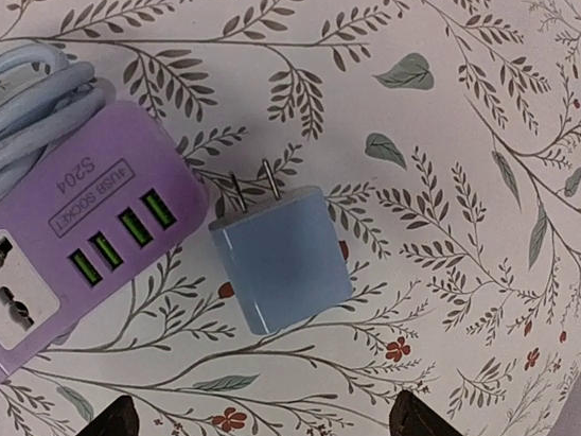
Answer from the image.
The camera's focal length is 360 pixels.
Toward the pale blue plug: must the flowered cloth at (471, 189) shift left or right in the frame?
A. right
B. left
B
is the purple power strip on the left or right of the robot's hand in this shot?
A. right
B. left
B
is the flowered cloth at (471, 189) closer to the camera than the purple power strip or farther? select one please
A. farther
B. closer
A
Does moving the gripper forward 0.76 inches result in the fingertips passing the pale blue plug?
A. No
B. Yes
A
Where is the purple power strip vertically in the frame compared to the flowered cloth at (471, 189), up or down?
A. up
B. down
B
